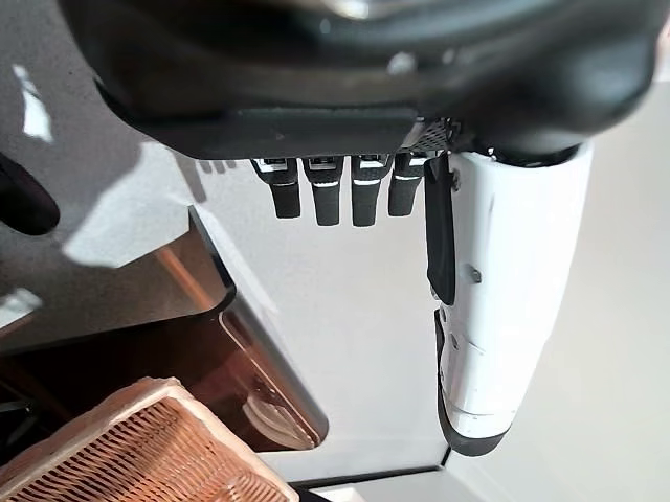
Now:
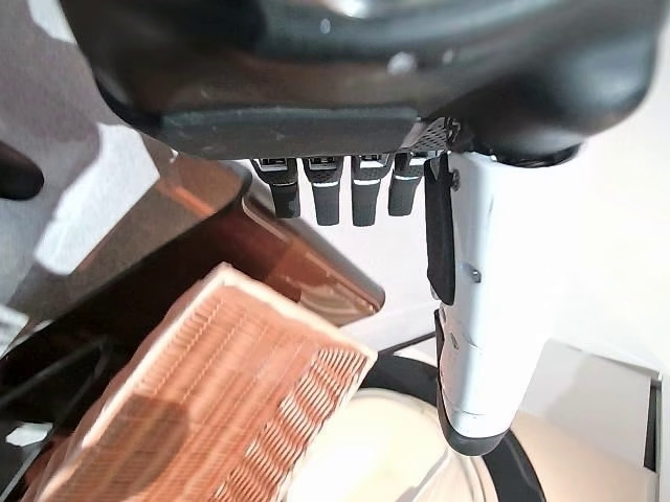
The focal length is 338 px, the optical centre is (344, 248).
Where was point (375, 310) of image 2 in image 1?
[314, 443]
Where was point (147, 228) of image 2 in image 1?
[127, 286]
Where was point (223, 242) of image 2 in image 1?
[187, 340]
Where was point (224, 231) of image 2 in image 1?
[191, 331]
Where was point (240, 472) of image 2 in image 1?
out of view
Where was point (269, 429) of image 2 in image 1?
out of view
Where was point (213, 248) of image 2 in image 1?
[175, 343]
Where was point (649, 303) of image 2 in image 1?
out of view
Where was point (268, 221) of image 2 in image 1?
[235, 333]
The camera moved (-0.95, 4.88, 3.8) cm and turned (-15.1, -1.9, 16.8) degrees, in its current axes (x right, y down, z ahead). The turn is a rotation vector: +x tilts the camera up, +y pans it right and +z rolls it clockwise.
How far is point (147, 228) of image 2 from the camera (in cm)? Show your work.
Same point in image 1: (127, 286)
Lens distortion: small
Corrected for the turn = (127, 286) rotated by (15.1, 1.9, -16.8) degrees = (153, 255)
Parallax in y = 255 - 228 = 27 px
Pixels from centre = 255 - 248 = 7 px
Depth = (focal length · move down - pixels from centre · move ahead) / parallax = (338 · 4.88 - 7 · 3.8) / 27 = (1649.44 - 26.6) / 27 = 1622.84 / 27 = 60.1 cm
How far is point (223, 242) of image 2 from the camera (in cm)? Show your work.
Same point in image 1: (187, 340)
Lens distortion: small
Corrected for the turn = (187, 340) rotated by (15.1, 1.9, -16.8) degrees = (226, 286)
Parallax in y = 286 - 242 = 44 px
Pixels from centre = 286 - 248 = 38 px
Depth = (focal length · move down - pixels from centre · move ahead) / parallax = (338 · 4.88 - 38 · 3.8) / 44 = (1649.44 - 144.4) / 44 = 1505.04 / 44 = 34.2 cm
